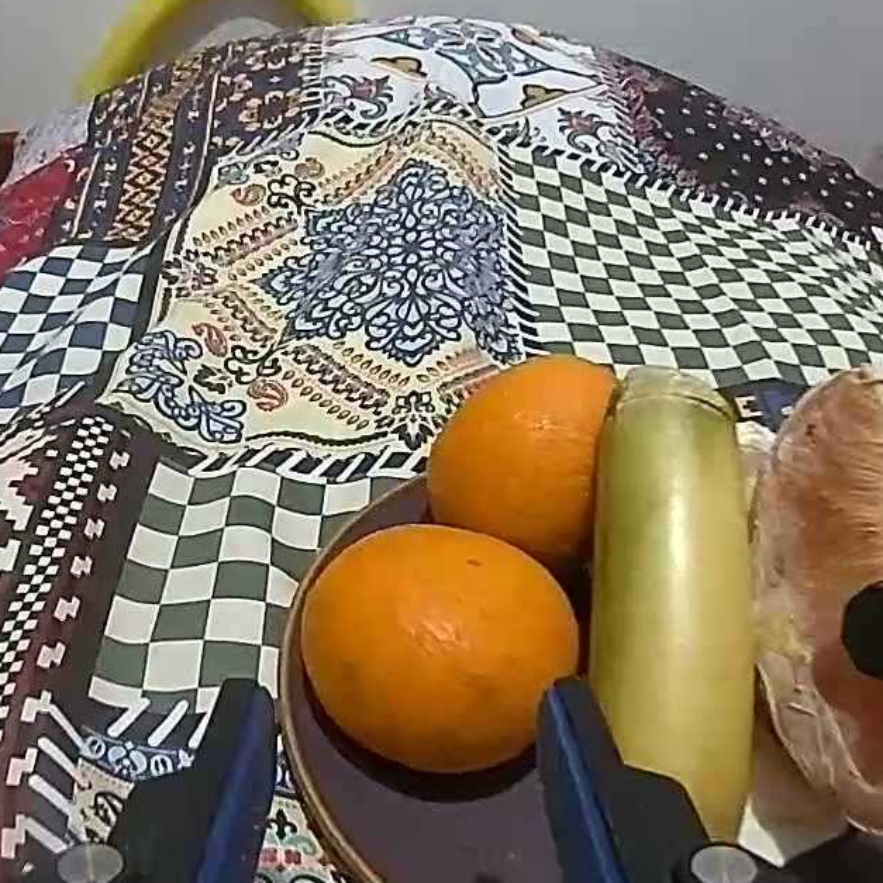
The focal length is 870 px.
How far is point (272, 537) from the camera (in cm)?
24.9
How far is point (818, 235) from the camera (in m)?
0.49
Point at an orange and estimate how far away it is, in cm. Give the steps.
Position in the image: (437, 634)
Edge pixels: (369, 749), (496, 540)
Size in the image = √((496 - 369)² + (749 - 540)²) = 245 px
Physical size ≈ 5.5 cm
Depth = focal length · physical size / size in the image = 870 · 5.5 / 245 = 19.5 cm
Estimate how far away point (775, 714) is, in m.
0.17
